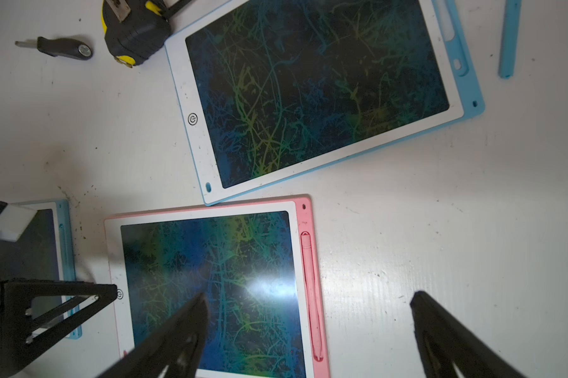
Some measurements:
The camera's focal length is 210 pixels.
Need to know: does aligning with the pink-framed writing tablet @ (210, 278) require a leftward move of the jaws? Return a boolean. true
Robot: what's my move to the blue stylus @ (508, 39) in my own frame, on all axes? 16.1 cm to the right, 11.1 cm up and 13.8 cm forward from the fingertips.
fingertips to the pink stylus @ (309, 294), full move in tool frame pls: Using the gripper's own axes, the move from the fingertips to the pink stylus @ (309, 294) is 0.4 cm to the right, 9.7 cm down and 8.2 cm forward.
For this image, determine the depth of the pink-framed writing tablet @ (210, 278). Roughly 23.9 cm from the viewpoint.
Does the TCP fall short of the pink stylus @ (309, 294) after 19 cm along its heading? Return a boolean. false
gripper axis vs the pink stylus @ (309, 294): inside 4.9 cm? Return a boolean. false
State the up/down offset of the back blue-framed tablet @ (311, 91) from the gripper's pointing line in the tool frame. I'd say 7.3 cm up.
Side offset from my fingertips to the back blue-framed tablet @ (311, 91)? Approximately 0.6 cm to the right.
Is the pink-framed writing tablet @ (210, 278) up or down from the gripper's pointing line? For pointing at the pink-framed writing tablet @ (210, 278), the required vertical shift in the tool frame is down.
